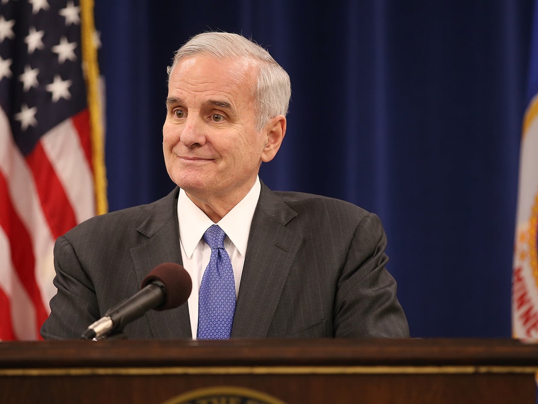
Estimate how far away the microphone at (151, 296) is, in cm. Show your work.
Edge pixels: (95, 340), (180, 264)
True span across the line of sight ≈ 15.3 cm
Apparent span = √((180 - 95)² + (340 - 264)²) = 114 px
Focal length ≈ 3910 px
Depth = focal length · true span / apparent span = 3910 · 15.3 / 114 = 524.8 cm
